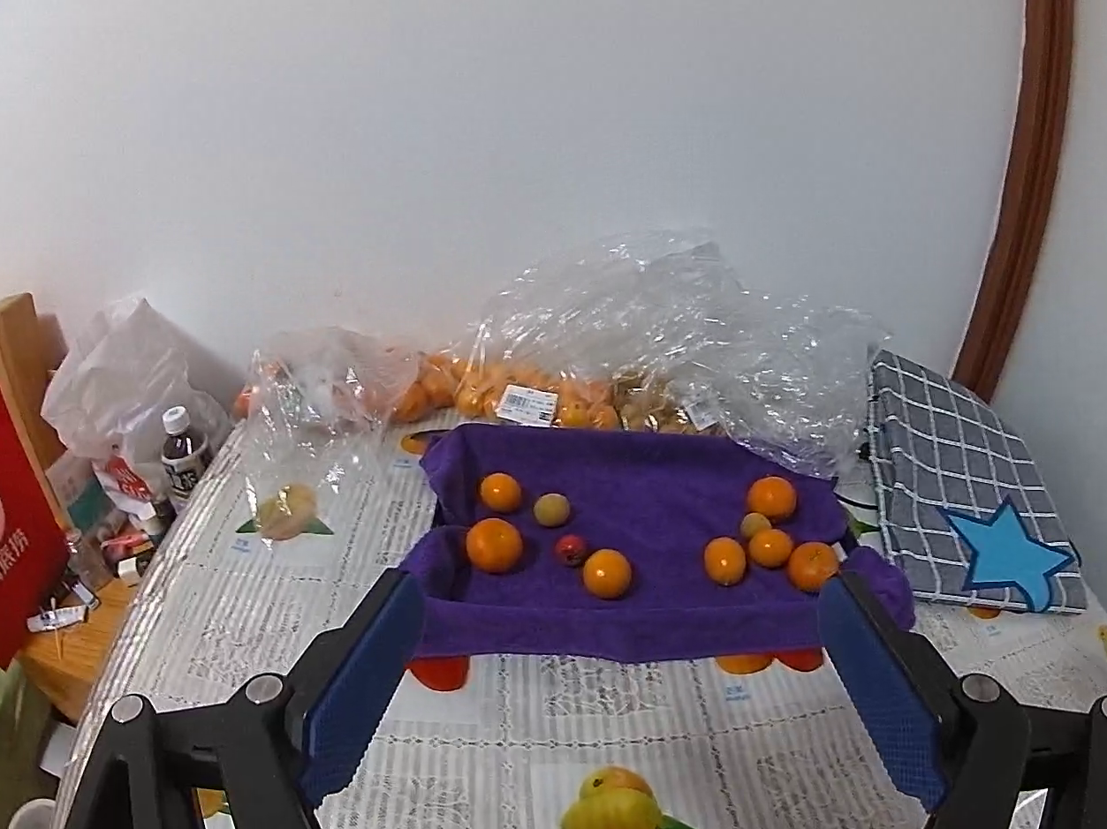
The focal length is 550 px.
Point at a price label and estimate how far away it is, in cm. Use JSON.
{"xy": [525, 406], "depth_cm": 54.0}
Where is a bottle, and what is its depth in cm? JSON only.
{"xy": [186, 454], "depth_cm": 42.8}
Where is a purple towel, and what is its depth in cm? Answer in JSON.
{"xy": [653, 498], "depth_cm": 47.5}
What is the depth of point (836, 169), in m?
0.57
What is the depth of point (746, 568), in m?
0.41
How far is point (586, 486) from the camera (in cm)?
47.8
